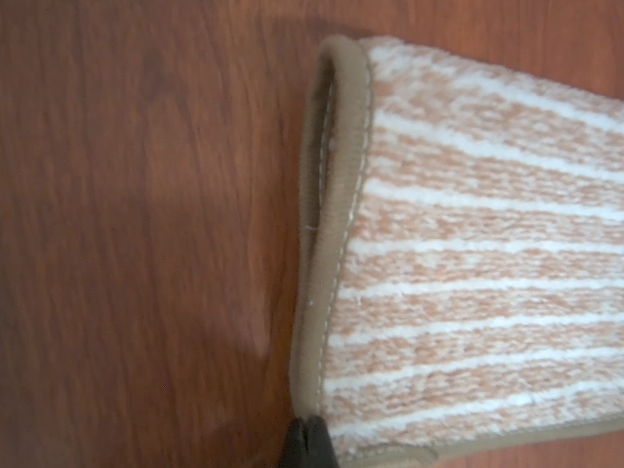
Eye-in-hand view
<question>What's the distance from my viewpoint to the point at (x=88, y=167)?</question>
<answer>The point at (x=88, y=167) is at a depth of 8.2 centimetres.</answer>
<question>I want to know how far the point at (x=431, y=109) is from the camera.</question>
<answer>The distance from the camera to the point at (x=431, y=109) is 9.4 centimetres.</answer>
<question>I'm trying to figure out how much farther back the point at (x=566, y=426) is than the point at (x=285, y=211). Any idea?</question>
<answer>The range offset of the point at (x=566, y=426) beyond the point at (x=285, y=211) is 3.9 centimetres.</answer>
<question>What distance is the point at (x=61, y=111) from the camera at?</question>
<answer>The point at (x=61, y=111) sits 7.9 centimetres from the camera.</answer>
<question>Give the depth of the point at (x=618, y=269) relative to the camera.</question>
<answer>Relative to the camera, the point at (x=618, y=269) sits at a depth of 12.9 centimetres.</answer>
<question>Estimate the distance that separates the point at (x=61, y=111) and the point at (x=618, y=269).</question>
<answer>Straight-line distance, the point at (x=61, y=111) to the point at (x=618, y=269): 19.2 centimetres.</answer>
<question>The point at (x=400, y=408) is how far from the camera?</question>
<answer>From the look of it, the point at (x=400, y=408) is 10.5 centimetres from the camera.</answer>
